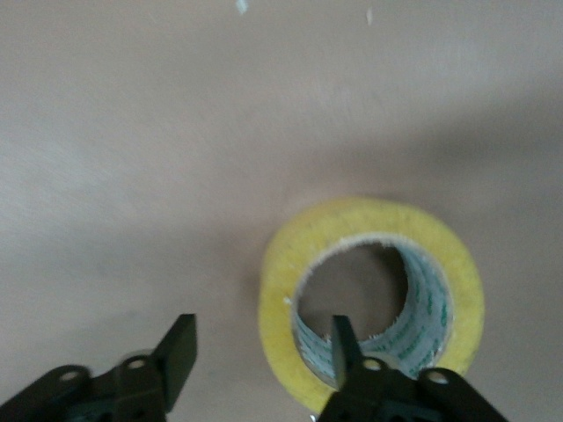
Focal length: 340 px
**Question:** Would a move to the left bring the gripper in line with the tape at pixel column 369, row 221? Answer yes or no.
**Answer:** No.

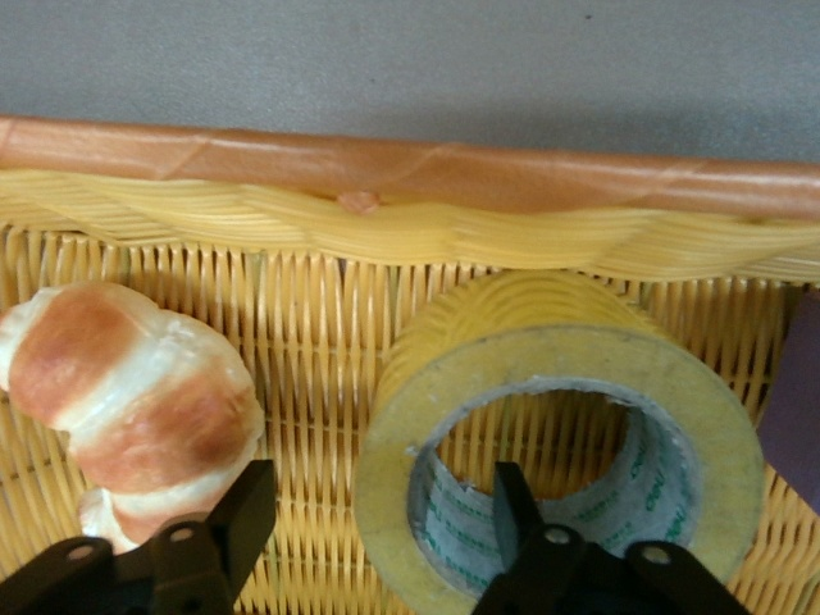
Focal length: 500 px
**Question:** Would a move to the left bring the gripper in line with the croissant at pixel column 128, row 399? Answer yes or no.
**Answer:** Yes.

